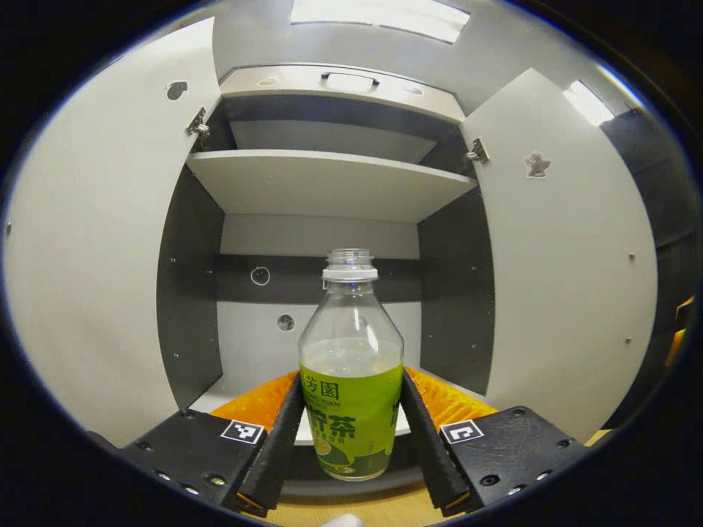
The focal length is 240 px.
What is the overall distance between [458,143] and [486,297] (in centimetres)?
33.4

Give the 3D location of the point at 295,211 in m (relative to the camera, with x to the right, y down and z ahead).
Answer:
(-0.122, -0.130, 0.489)

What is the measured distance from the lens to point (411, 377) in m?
0.121

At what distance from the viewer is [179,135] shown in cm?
18.2

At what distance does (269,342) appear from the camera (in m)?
0.453

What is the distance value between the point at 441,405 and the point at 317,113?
1.571 ft

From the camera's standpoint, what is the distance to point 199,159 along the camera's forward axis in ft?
0.829

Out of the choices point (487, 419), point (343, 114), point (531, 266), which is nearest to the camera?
point (487, 419)

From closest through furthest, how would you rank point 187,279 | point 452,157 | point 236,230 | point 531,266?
1. point 531,266
2. point 187,279
3. point 452,157
4. point 236,230

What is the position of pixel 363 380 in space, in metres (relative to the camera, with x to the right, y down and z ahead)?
(0.005, 0.061, 0.095)

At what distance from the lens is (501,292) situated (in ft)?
0.964

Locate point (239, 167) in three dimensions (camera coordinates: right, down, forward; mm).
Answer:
(-169, -163, 296)

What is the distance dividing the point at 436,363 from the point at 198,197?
60.0 centimetres

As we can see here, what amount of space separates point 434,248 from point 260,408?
1.602 feet

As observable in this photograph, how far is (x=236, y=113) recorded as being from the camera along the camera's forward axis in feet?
1.017

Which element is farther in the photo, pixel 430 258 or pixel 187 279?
pixel 430 258

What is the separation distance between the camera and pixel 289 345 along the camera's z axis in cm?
46.2

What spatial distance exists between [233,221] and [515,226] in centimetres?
54.1

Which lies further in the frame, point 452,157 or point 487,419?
point 452,157

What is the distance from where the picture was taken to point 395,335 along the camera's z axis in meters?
0.116

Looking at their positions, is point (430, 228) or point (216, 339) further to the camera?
point (430, 228)

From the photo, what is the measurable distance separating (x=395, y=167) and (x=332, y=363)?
32.1 centimetres

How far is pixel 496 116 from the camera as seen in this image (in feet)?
0.841
